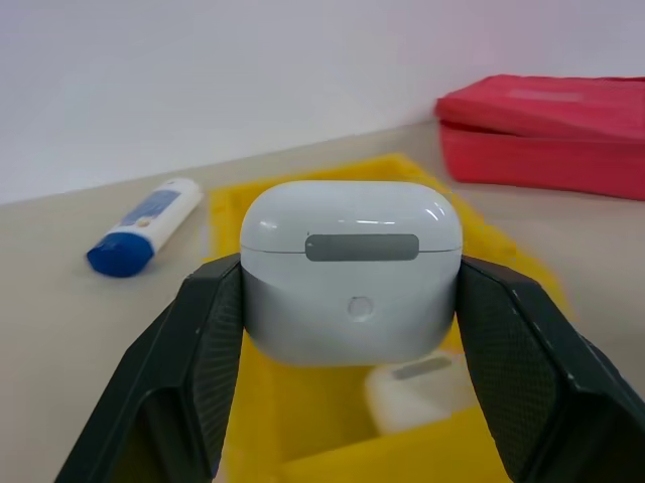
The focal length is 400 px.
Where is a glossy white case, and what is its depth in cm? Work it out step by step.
Position in the image: (351, 273)
Opposite edges: (243, 273), (457, 273)
Size in the image = 457 - 243 = 214 px
Physical size: about 4.9 cm
Distance from the camera = focal length * physical size / size in the image = 400 * 4.9 / 214 = 9.2 cm
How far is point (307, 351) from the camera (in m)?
0.089
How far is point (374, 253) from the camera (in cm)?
8.6
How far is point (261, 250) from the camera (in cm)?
8.8
